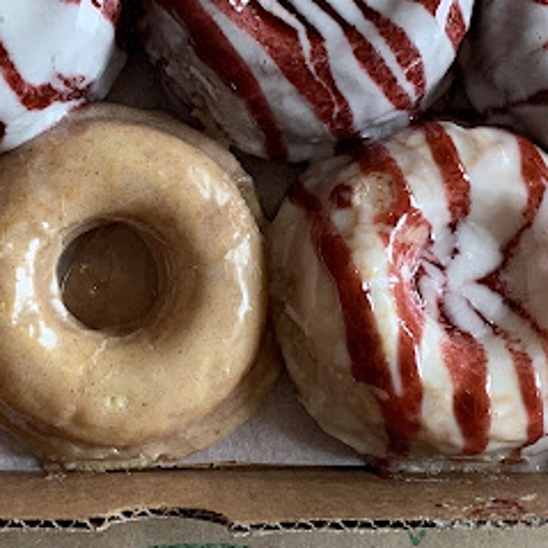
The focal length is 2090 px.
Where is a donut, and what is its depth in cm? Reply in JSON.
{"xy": [108, 363], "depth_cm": 51.1}
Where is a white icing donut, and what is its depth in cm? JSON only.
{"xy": [445, 296], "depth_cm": 52.4}
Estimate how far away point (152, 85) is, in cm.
54.9
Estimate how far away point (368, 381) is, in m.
0.509
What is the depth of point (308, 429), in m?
0.541
